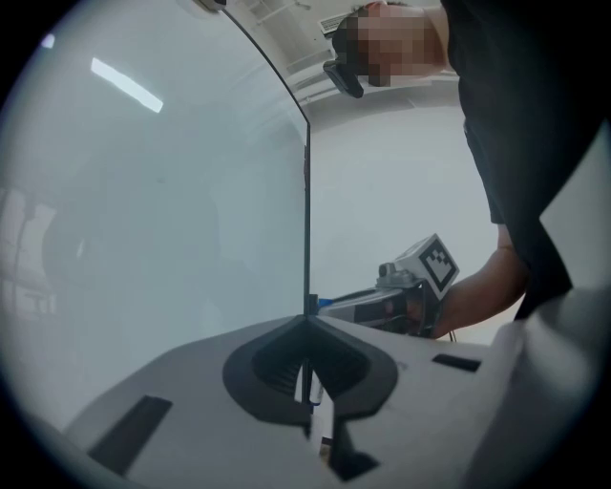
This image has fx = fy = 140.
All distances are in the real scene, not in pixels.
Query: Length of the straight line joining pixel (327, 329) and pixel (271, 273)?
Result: 14.2 centimeters
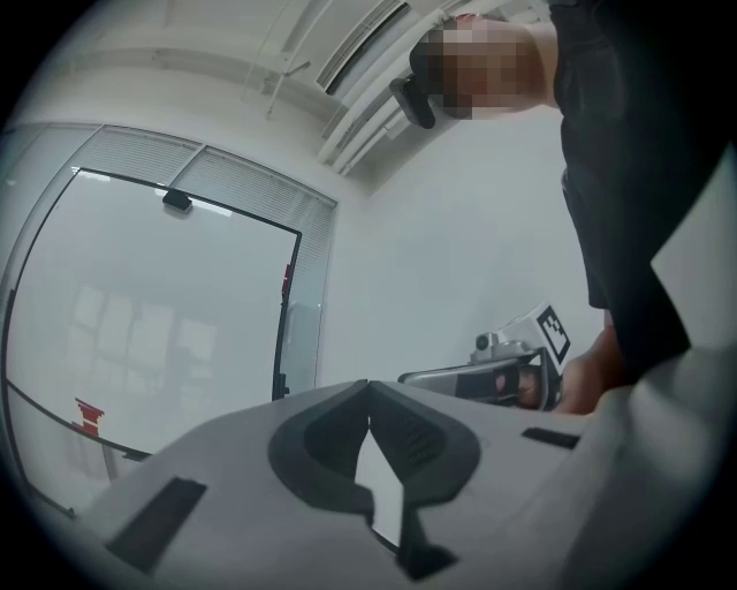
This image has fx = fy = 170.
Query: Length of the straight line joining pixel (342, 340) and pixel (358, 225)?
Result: 83.9 centimeters
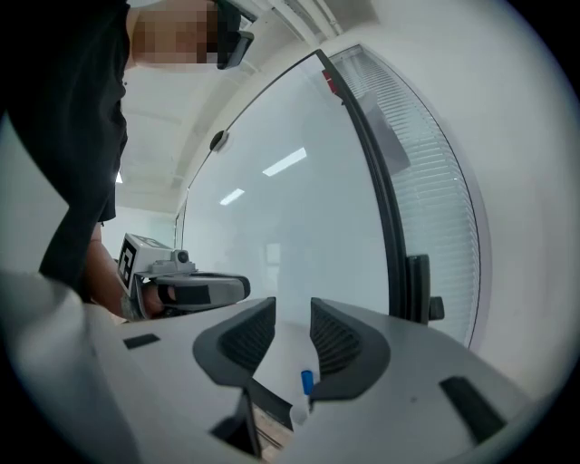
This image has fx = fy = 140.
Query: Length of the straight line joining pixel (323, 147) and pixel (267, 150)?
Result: 14.7 centimeters
